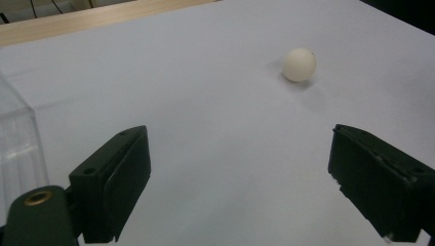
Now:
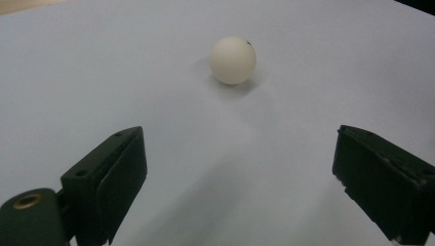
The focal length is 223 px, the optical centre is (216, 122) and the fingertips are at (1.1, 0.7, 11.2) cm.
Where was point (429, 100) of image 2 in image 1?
out of view
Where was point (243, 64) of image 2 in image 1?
[307, 67]
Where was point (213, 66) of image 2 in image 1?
[285, 67]
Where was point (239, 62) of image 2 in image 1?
[305, 65]
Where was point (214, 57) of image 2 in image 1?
[287, 61]
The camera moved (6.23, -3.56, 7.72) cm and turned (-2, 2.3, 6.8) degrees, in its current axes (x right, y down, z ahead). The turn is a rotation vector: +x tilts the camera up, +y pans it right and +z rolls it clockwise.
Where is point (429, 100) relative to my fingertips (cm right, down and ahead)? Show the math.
Same point in image 1: out of view, so can't triangulate
Depth ~ 20.5 cm
Right of the camera ~ 19.8 cm
Down from the camera ~ -2.0 cm
From the fingertips = (right, down, depth) - fingertips = (19.8, -2.0, 20.5) - (1.1, 0.7, 11.2) = (18.7, -2.7, 9.3) cm
Between the fingers? no
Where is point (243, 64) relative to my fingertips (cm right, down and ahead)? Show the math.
Same point in image 1: (307, 67)
Lens distortion: small
With the camera's turn undone = (307, 67) rotated by (2, -2.3, -6.8) degrees = (290, 50)
Disparity in x = 290 - 243 = 47 px
Pixels from centre = 290 - 216 = 74 px
Depth = (focal length * move right - pixels from centre * move ahead) / disparity = (223 * 6.23 - 74 * 7.72) / 47 = (1389.29 - 571.28) / 47 = 818.01 / 47 = 17.4 cm
Right of the camera = (x - centre x) * depth / focal length = (243 - 216) * 17.4 / 223 = 2.1 cm
Down from the camera = (y - centre y) * depth / focal length = (64 - 122) * 17.4 / 223 = -4.5 cm
From the fingertips = (right, down, depth) - fingertips = (2.1, -4.5, 17.4) - (1.1, 0.7, 11.2) = (1.0, -5.2, 6.2) cm
Between the fingers? no
